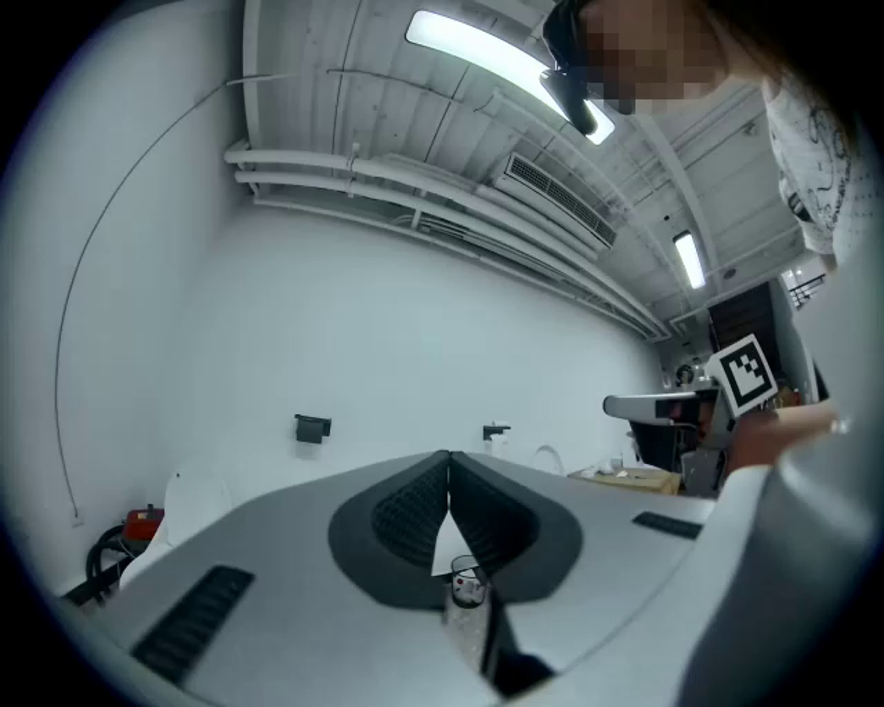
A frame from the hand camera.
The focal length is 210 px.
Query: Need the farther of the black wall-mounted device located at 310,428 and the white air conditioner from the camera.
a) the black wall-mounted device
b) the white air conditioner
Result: b
